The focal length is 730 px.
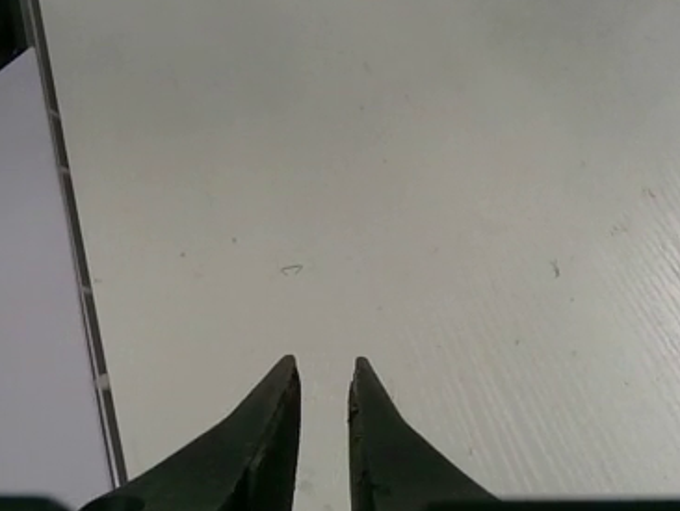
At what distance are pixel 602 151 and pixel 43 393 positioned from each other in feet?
1.113

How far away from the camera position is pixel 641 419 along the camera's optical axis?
0.285 meters

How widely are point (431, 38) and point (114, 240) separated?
0.224 metres

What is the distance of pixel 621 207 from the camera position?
0.319 meters

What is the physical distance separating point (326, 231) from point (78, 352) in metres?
0.170

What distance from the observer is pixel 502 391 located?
31.4cm

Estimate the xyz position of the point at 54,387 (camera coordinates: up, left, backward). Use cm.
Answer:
(-7.9, 16.9, -43.0)

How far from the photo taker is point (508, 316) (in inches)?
12.79

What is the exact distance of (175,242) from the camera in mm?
428

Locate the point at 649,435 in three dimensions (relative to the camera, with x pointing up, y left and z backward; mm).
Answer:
(-72, -123, -282)

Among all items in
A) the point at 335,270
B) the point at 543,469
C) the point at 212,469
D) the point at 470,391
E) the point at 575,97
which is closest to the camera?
the point at 212,469

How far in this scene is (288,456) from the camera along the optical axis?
12.4 cm

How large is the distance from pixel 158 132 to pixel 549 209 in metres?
0.254

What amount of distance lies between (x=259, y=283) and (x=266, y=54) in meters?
0.147

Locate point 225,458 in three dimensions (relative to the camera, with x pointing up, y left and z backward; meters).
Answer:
(-0.026, 0.015, -0.093)

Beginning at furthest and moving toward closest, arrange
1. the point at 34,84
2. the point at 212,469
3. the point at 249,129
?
the point at 34,84 > the point at 249,129 > the point at 212,469

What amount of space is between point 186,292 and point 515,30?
225 mm

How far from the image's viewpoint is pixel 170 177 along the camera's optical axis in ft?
1.472

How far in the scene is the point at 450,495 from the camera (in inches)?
3.22

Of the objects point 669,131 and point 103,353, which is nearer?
point 669,131

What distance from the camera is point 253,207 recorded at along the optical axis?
412 mm

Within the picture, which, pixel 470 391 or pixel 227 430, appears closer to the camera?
pixel 227 430
